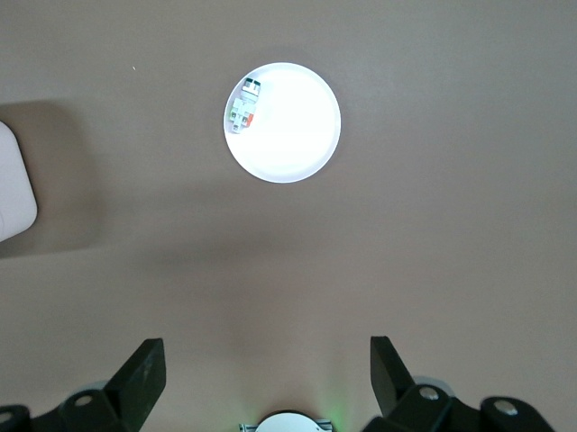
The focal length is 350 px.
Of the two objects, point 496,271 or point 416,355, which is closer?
point 496,271

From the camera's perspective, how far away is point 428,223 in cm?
59.9

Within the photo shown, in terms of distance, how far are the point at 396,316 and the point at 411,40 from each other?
47.0 centimetres

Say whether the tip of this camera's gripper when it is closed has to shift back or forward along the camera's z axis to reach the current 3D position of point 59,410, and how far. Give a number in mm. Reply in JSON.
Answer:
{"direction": "back", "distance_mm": 63}

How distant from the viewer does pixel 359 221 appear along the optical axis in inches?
23.70

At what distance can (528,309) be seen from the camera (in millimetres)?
634

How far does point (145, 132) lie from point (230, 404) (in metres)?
0.547

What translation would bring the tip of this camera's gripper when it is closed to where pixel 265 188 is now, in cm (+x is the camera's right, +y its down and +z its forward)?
(-3.2, -10.9, 42.8)

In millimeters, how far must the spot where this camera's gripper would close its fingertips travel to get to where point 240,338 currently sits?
534

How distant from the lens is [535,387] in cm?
67.3

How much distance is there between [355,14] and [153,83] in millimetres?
332

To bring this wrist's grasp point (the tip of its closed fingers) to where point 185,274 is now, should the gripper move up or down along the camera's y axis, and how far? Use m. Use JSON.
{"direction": "down", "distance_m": 0.043}

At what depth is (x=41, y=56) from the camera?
54.9cm

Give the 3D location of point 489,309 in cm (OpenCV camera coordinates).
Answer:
(36.5, 16.9, 63.6)

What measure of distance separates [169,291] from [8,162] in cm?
32.8

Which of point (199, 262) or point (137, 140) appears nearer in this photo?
point (137, 140)

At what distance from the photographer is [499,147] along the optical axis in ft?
1.856

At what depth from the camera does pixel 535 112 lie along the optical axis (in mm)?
551

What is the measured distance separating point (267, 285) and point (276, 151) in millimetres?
241

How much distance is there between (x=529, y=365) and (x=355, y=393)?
1.105 ft

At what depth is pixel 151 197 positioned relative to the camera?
23.61 inches

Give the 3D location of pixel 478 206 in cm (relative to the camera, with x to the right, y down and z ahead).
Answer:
(32.0, -1.9, 59.0)

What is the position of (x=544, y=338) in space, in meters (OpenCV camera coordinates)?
(0.476, 0.228, 0.648)

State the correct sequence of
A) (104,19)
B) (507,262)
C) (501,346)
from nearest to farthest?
(104,19) < (507,262) < (501,346)

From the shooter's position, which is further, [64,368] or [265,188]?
[64,368]

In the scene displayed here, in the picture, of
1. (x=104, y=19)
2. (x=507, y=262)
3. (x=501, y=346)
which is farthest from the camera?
(x=501, y=346)

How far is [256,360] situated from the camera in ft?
2.209
